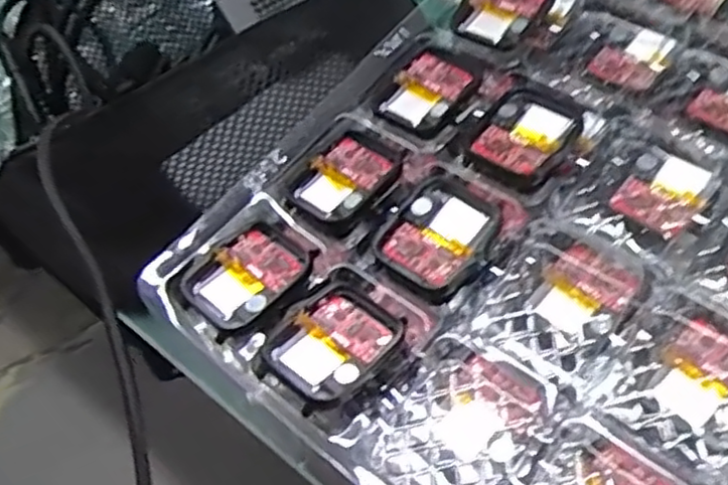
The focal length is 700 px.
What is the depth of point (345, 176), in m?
0.280
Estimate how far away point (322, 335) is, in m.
0.238
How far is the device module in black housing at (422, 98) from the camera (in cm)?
30.3
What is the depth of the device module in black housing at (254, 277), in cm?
26.5
